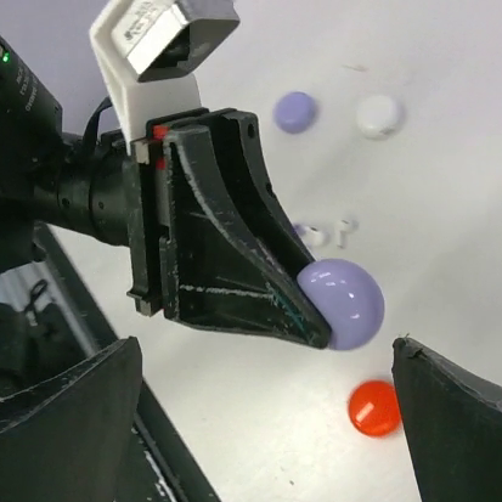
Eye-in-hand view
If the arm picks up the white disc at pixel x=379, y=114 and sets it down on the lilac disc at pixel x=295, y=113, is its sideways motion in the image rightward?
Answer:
no
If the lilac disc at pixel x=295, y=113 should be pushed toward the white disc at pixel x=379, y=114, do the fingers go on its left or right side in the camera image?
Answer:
left
